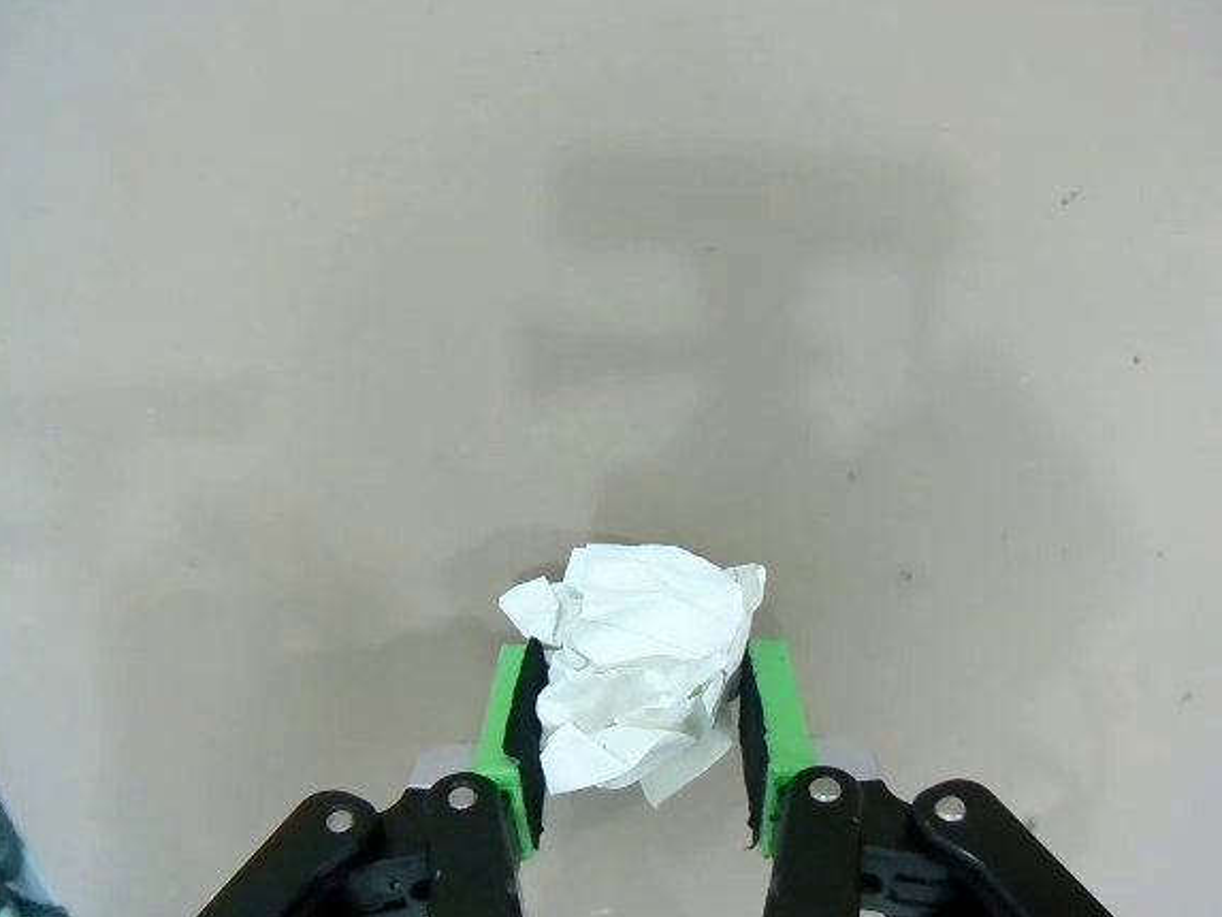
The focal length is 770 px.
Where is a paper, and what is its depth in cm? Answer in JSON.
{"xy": [642, 630], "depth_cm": 13.2}
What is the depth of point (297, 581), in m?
0.163
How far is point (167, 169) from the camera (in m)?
0.144
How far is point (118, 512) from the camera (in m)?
0.163
